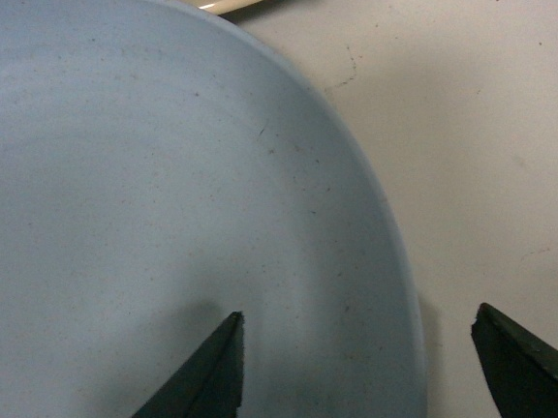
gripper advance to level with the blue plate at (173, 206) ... 3.3 cm
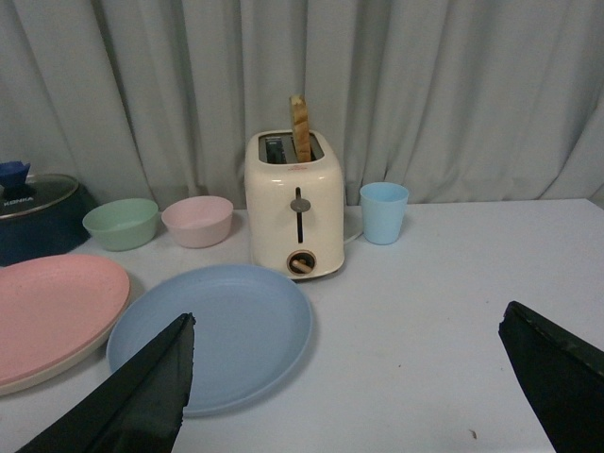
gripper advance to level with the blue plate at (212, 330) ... 25.5 cm
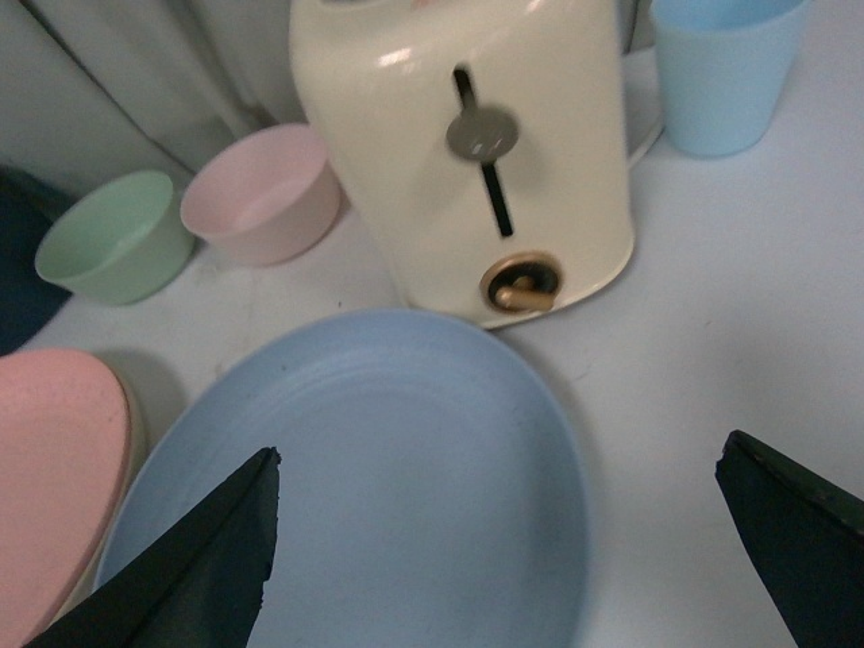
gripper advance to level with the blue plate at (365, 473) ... 11.7 cm
